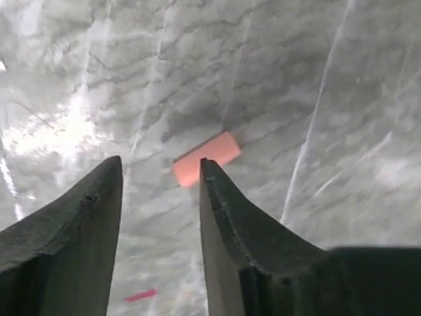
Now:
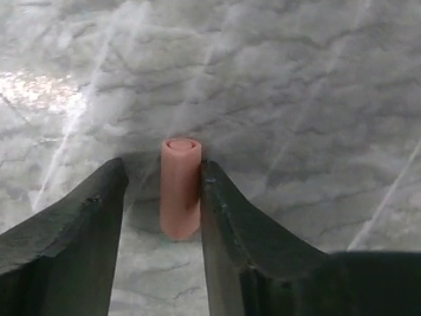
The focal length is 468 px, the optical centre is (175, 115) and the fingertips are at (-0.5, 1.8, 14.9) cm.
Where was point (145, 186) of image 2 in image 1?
[136, 150]
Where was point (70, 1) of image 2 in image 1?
[57, 29]
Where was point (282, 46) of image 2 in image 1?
[208, 29]
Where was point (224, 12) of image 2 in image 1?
[162, 14]
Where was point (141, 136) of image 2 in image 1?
[125, 114]
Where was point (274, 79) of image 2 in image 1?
[209, 54]
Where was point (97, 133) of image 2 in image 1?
[94, 118]
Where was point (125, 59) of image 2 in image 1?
[103, 61]
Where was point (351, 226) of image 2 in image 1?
[293, 150]
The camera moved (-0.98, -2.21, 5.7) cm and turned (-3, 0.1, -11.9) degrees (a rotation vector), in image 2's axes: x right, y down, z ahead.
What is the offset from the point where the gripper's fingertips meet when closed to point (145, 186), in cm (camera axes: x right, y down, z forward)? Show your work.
Same point in image 1: (136, 150)
Lens distortion: small
With the camera's turn undone = (136, 150) rotated by (3, -0.1, 11.9) degrees = (131, 117)
Shift in y = 117 - 186 = -69 px
Pixels from centre = 117 - 115 = 2 px
Depth = (focal length * move down - pixels from centre * move ahead) / shift = (468 * (-2.21) - 2 * 5.7) / (-69) = (-1034.28 - 11.4) / (-69) = -1045.68 / (-69) = 15.2 cm
Right of the camera = (x - centre x) * depth / focal length = (145 - 175) * 15.2 / 468 = -1.0 cm
Down from the camera = (y - centre y) * depth / focal length = (186 - 115) * 15.2 / 468 = 2.3 cm
From the fingertips = (right, down, depth) - fingertips = (-1.0, 2.3, 15.2) - (-0.5, 1.8, 14.9) = (-0.5, 0.5, 0.3) cm
Between the fingers? yes
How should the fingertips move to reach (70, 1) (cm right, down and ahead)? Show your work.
Same point in image 1: (57, 29)
Lens distortion: small
With the camera's turn undone = (57, 29) rotated by (3, -0.1, 11.9) degrees = (78, -19)
Shift in y = -19 - 1 = -20 px
Pixels from centre = -19 - 115 = -134 px
Depth = (focal length * move down - pixels from centre * move ahead) / shift = (468 * (-2.21) - (-134) * 5.7) / (-20) = (-1034.28 - (-763.8)) / (-20) = -270.48 / (-20) = 13.5 cm
Right of the camera = (x - centre x) * depth / focal length = (70 - 175) * 13.5 / 468 = -3.0 cm
Down from the camera = (y - centre y) * depth / focal length = (1 - 115) * 13.5 / 468 = -3.3 cm
From the fingertips = (right, down, depth) - fingertips = (-3.0, -3.3, 13.5) - (-0.5, 1.8, 14.9) = (-2.5, -5.1, -1.4) cm
Between the fingers? no
